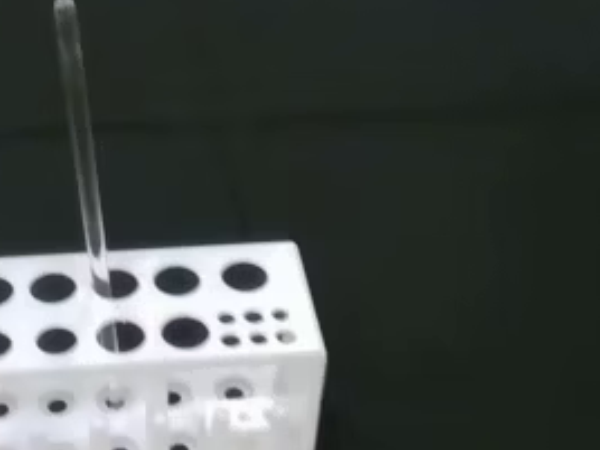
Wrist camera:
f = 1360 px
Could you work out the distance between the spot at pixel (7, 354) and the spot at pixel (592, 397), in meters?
0.300 m
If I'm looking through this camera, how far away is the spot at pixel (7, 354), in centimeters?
58.3 cm
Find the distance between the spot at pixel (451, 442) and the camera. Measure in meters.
0.681 m
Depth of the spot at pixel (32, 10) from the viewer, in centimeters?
92.8 cm
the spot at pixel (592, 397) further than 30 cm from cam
yes
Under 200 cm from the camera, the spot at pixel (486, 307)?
yes
